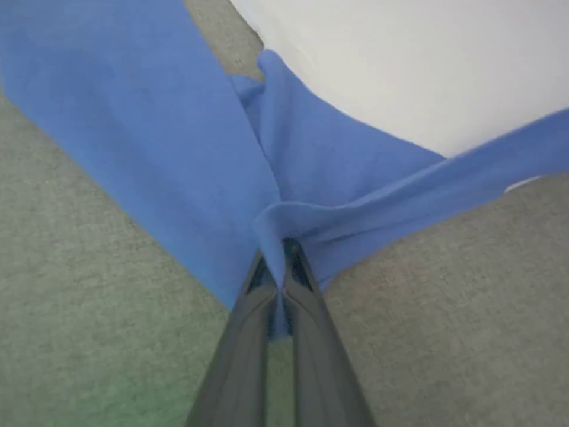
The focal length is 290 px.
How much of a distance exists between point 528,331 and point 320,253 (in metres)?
0.079

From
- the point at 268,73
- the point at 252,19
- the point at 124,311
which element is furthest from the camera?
the point at 252,19

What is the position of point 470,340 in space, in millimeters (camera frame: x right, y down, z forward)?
(65, 44, 100)

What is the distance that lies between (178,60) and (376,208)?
10.4 cm

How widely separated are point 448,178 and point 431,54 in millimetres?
81

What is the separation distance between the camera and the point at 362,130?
0.126m

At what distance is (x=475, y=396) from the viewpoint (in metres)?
0.094

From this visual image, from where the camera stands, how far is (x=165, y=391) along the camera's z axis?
90 millimetres

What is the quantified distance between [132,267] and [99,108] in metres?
0.066

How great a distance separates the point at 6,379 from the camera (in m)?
0.090

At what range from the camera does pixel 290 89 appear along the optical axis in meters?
0.131

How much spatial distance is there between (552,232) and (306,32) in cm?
14.7

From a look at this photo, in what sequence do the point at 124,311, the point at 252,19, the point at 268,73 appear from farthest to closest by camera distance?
the point at 252,19
the point at 268,73
the point at 124,311

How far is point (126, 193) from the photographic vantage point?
0.108 m

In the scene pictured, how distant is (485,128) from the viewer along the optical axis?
0.131 meters

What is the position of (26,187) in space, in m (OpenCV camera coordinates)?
(-0.098, -0.010, 0.109)

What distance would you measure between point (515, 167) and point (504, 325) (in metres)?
0.069

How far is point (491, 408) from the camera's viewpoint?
9.3 cm

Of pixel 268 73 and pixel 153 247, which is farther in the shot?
pixel 268 73

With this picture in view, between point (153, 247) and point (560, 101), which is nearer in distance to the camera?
point (153, 247)

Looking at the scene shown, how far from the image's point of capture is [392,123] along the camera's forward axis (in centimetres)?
13.0

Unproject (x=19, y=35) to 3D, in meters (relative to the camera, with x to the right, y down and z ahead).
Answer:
(-0.112, -0.076, 0.117)
